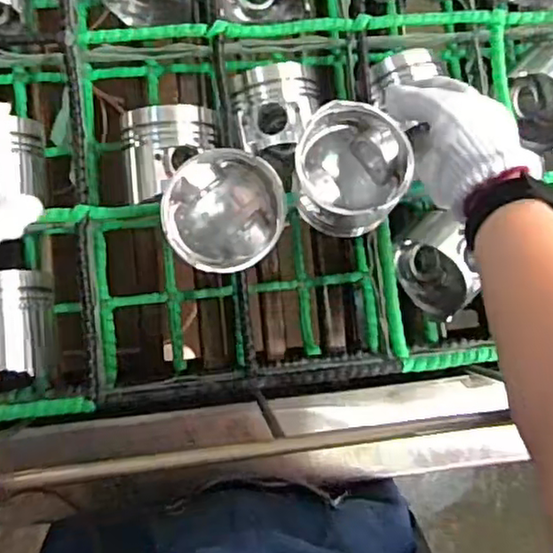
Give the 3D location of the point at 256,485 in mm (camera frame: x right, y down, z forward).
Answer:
(-17, 163, 521)

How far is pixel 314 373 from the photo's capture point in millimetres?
546

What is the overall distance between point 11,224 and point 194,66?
0.855ft

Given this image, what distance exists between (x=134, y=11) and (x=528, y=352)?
1.589ft

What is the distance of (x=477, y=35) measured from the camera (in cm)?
60.4

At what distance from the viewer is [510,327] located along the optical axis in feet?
1.280

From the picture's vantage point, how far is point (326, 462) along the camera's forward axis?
0.620m

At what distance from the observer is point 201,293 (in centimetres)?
63.7

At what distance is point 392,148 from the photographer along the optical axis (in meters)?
0.485

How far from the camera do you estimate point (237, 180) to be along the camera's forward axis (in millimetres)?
517

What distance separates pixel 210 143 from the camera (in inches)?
22.25

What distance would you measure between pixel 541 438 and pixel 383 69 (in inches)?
14.31

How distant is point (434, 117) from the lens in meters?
0.472

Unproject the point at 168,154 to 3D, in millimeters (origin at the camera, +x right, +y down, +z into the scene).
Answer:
(-94, -108, 536)

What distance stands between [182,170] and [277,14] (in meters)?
0.262

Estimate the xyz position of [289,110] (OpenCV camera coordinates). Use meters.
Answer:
(0.012, -0.150, 0.551)
